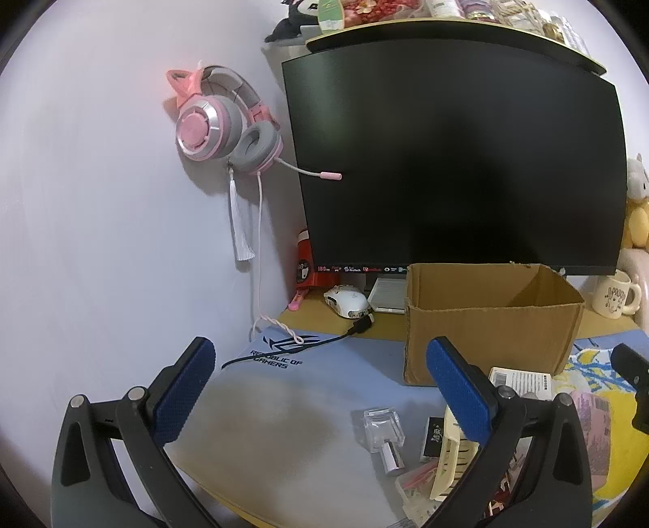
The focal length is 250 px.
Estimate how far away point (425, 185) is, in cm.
31.5
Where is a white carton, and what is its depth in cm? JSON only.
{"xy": [521, 382], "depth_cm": 16.9}
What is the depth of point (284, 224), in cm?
56.3
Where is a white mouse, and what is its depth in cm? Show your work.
Location: (349, 303)
Endpoints: (337, 313), (359, 291)
Size in the image = √((359 - 337)² + (313 - 291)²) = 31 px
Real size ≈ 5.8 cm
Depth = focal length · real size / size in the image = 250 · 5.8 / 31 = 46.8 cm
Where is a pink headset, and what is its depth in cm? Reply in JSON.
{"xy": [221, 122], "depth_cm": 25.6}
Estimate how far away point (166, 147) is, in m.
0.272
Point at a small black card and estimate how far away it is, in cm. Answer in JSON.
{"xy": [434, 441], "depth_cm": 16.8}
